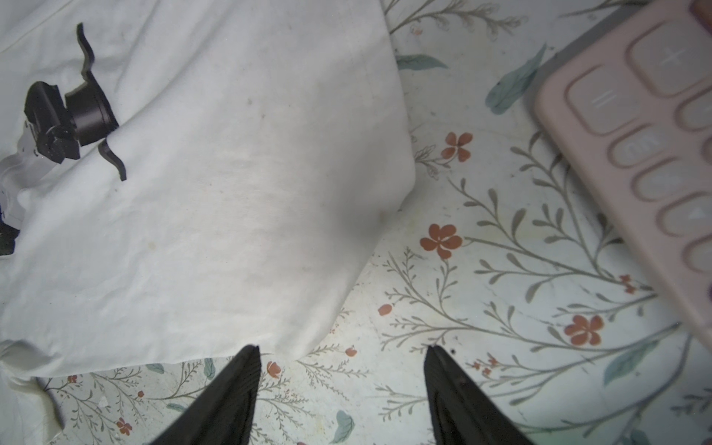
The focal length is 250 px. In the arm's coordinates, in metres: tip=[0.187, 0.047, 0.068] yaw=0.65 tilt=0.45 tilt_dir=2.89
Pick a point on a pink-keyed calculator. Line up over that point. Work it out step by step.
Pink-keyed calculator: at (624, 105)
Where the gripper would land: (369, 294)
Offset right in the picture ≈ 0.101 m
Offset up in the picture ≈ 0.089 m
Picture right, in the arm's axes = (cos(yaw), sin(yaw)) = (cos(0.65), sin(0.65)) = (0.796, 0.605)
Picture up, in the arm's axes = (-sin(yaw), cos(yaw)) = (-0.605, 0.796)
Move = offset right × picture right + offset up × picture up = 0.101 × (0.796, 0.605) + 0.089 × (-0.605, 0.796) = (0.027, 0.132) m
Goal = tip + move = (0.187, 0.047) + (0.027, 0.132) = (0.214, 0.179) m
Length of the move = √(0.027² + 0.132²) = 0.135 m
Lined up to begin with (within 0.02 m)? 0.135 ≥ 0.02, so no
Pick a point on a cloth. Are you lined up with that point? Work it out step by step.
Cloth: at (206, 257)
Where the gripper would land: (369, 294)
Offset right in the picture ≈ -0.118 m
Offset up in the picture ≈ 0.013 m
Picture right, in the arm's axes = (cos(yaw), sin(yaw)) = (cos(0.65), sin(0.65)) = (0.796, 0.605)
Picture up, in the arm's axes = (-sin(yaw), cos(yaw)) = (-0.605, 0.796)
Move = offset right × picture right + offset up × picture up = -0.118 × (0.796, 0.605) + 0.013 × (-0.605, 0.796) = (-0.102, -0.061) m
Goal = tip + move = (0.187, 0.047) + (-0.102, -0.061) = (0.085, -0.014) m
Length of the move = √((-0.102)² + (-0.061)²) = 0.119 m
Lined up (within 0.02 m)? 0.119 ≥ 0.02, so no
